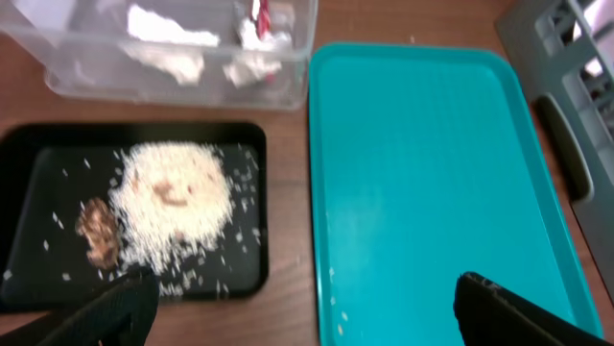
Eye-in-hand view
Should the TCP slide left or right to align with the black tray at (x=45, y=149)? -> left
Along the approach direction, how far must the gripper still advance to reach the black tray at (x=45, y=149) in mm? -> It's 253 mm.
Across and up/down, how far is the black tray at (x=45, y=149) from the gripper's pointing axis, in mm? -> You'd move 296 mm to the left and 56 mm down.
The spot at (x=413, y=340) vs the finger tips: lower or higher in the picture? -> In the picture, the spot at (x=413, y=340) appears lower than the finger tips.
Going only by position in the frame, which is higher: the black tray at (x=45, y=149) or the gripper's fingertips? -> The black tray at (x=45, y=149) is higher in the frame.
